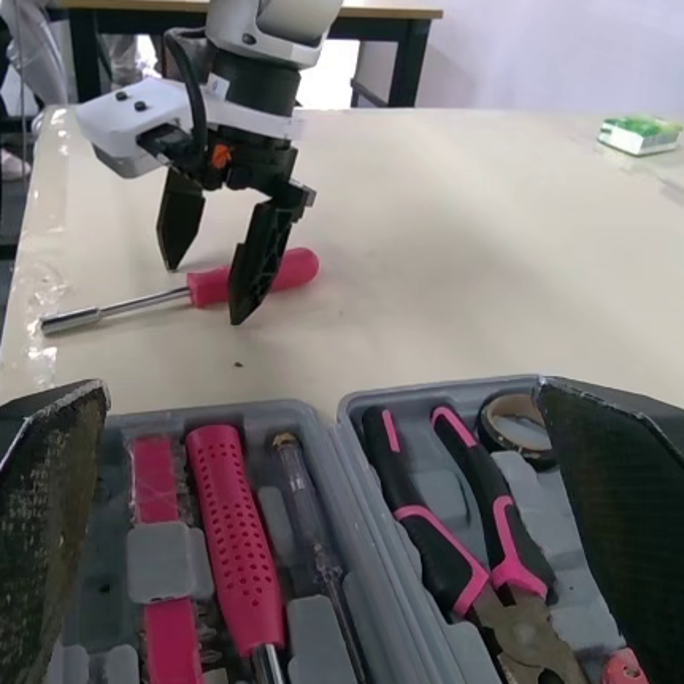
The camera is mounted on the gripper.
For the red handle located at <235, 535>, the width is 0.021 m.
